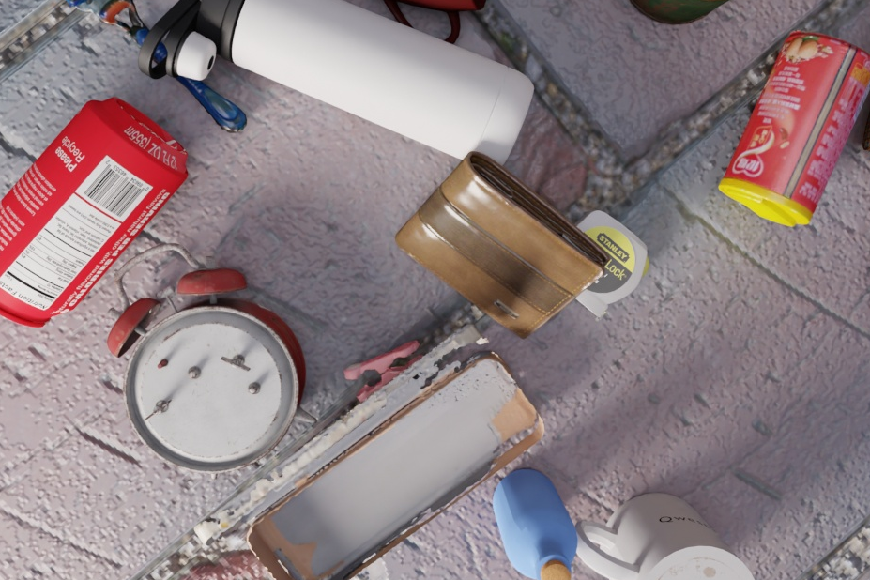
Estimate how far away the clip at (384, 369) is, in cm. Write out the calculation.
Edge pixels: (348, 380), (416, 340)
Real span ≈ 5.5 cm
Span in the image = √((416 − 348)² + (380 − 340)²) = 79 px
Focal length ≈ 860 px
Depth = focal length × real span ÷ span in the image = 860 × 5.5 ÷ 79 = 59.9 cm
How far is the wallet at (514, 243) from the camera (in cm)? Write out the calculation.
Edge pixels: (433, 191), (570, 302)
Real span ≈ 11.9 cm
Span in the image = √((570 − 433)² + (302 − 191)²) = 176 px
Depth = focal length × real span ÷ span in the image = 860 × 11.9 ÷ 176 = 58.1 cm
